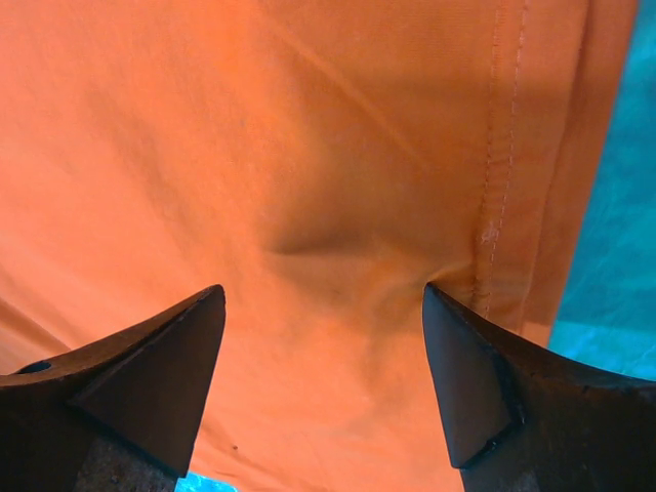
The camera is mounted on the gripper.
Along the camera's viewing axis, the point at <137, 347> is 9cm out.
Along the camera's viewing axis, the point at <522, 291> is 13cm out.
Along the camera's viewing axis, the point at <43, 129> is 17cm out.
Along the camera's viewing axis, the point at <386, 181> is 12cm out.
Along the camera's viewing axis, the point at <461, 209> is 12cm out.
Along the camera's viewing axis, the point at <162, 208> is 17cm out.
